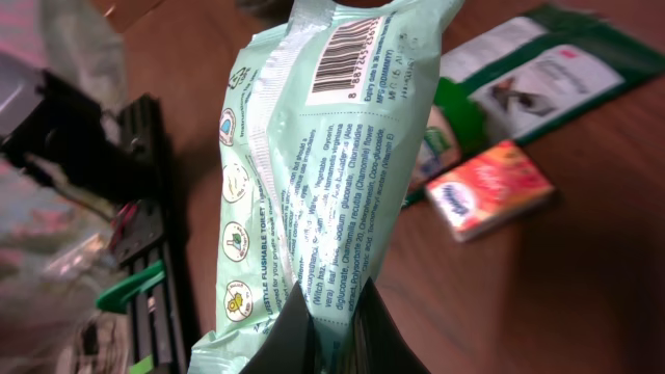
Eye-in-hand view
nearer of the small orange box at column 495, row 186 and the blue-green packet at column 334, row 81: The blue-green packet.
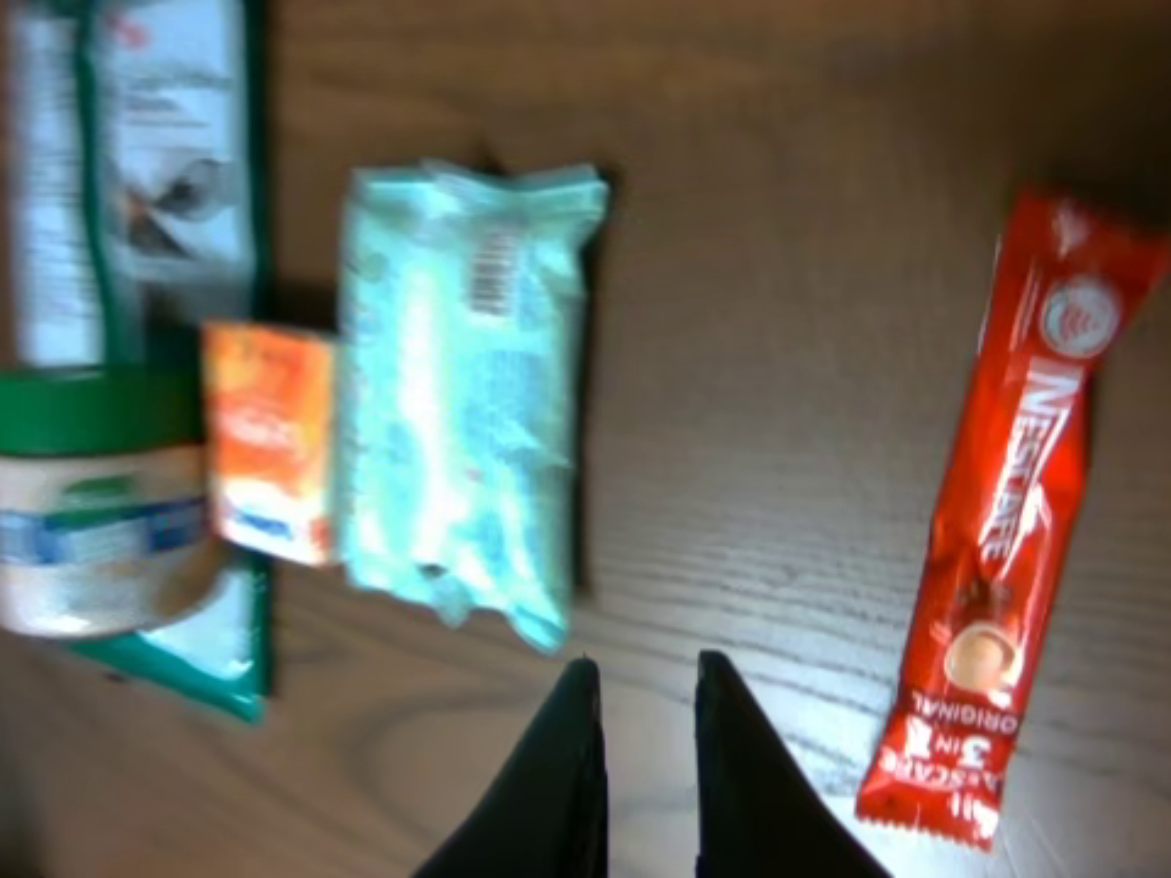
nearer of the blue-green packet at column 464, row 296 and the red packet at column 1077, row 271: The red packet.
